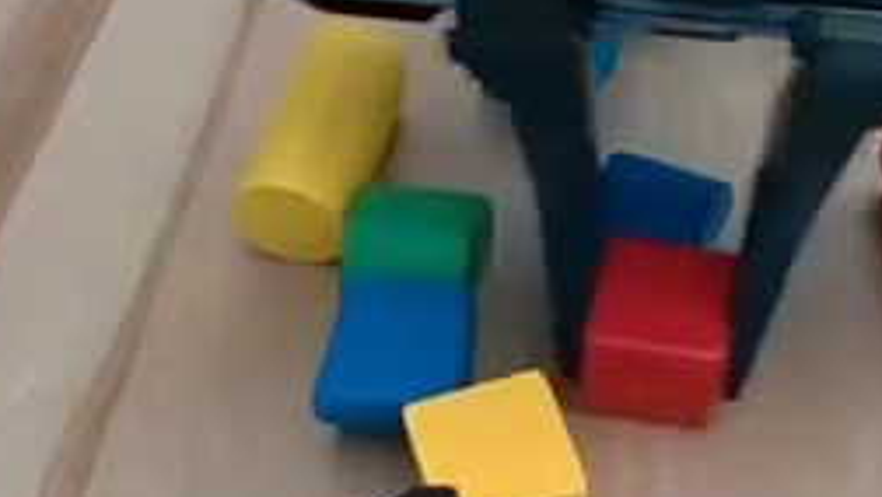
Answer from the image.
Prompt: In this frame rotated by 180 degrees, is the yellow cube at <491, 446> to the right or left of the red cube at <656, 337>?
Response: right

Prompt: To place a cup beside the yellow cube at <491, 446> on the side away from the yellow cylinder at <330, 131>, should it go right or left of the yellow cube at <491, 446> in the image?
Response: right

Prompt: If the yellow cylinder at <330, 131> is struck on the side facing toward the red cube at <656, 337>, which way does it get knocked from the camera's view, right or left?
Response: left

